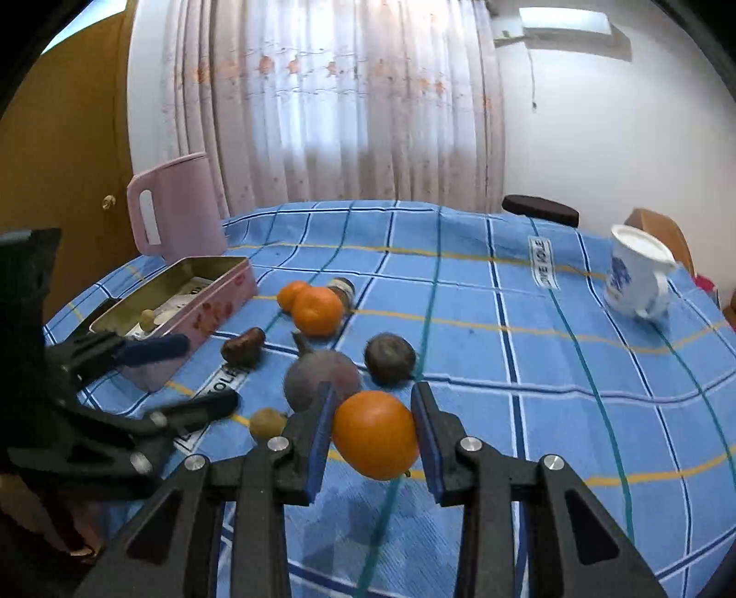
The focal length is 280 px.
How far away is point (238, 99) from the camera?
0.773 meters

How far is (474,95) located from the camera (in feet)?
4.998

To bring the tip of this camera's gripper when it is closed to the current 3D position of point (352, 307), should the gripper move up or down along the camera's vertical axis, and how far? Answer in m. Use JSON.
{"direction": "up", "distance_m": 0.047}

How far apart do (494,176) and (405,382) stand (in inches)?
94.94

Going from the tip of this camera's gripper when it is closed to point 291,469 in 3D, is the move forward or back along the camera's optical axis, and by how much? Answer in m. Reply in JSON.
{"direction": "back", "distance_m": 0.058}

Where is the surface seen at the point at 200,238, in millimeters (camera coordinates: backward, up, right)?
(-449, 147, -321)

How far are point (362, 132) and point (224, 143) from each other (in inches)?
27.98

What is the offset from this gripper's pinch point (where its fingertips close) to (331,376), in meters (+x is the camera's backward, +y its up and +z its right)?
(-0.036, 0.001, -0.025)

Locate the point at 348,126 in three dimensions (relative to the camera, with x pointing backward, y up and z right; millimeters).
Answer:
(-1161, 935, -108)

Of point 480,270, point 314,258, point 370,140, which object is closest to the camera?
point 480,270

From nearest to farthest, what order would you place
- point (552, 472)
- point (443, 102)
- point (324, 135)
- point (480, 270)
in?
point (552, 472), point (480, 270), point (324, 135), point (443, 102)

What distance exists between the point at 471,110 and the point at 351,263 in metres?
1.999

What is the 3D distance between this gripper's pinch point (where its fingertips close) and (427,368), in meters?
0.099

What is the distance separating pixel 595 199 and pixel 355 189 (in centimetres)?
194.4

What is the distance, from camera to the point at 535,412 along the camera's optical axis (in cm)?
16.7

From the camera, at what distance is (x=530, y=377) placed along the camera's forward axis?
19.5 cm

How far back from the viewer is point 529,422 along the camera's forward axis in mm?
161

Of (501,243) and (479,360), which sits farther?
(501,243)

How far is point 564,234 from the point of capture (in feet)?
1.131

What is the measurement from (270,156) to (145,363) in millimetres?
1124

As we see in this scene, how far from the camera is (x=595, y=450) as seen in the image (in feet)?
0.417

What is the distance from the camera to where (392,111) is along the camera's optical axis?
123.1cm

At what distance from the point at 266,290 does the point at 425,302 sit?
199 mm

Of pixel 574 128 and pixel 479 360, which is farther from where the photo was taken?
pixel 574 128

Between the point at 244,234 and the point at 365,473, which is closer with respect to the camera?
the point at 365,473

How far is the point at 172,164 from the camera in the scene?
352 millimetres

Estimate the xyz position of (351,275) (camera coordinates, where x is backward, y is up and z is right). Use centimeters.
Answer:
(-36.2, 5.3, -2.5)
